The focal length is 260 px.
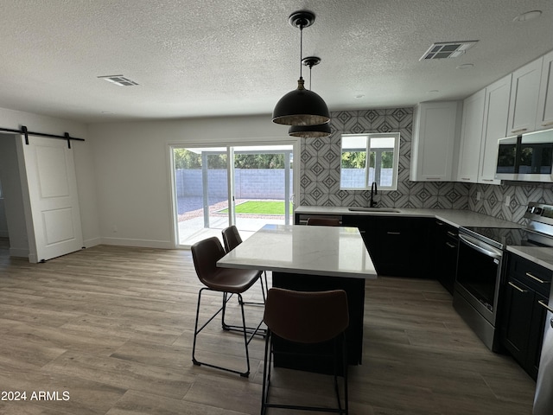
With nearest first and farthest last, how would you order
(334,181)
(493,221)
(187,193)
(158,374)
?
(158,374)
(493,221)
(334,181)
(187,193)

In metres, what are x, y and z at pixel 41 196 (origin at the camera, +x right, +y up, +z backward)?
(-4.03, 0.19, -4.50)

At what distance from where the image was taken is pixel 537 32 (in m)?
1.85

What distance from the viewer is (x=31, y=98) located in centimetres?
345

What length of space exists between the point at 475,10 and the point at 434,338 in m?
2.52

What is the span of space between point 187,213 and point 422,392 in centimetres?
468

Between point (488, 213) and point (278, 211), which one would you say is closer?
point (488, 213)

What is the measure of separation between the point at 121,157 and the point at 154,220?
141cm

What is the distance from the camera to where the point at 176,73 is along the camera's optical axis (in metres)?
2.61

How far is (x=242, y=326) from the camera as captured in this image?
2564 millimetres

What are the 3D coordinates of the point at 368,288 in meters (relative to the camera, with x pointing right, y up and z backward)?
(1.19, -1.05, -3.38)

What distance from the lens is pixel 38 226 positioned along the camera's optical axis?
4.43 m

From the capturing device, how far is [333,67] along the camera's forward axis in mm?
2479

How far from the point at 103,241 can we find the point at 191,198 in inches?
87.1

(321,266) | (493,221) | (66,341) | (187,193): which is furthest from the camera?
(187,193)

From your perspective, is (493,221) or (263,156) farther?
(263,156)

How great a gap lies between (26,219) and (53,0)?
4333 millimetres

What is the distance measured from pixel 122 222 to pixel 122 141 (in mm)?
1654

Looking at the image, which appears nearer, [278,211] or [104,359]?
[104,359]

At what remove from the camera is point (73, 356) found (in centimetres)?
216

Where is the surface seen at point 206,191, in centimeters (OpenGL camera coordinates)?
(-136, 31, -511)

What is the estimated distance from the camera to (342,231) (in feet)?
8.66

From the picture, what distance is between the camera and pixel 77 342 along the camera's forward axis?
7.68ft
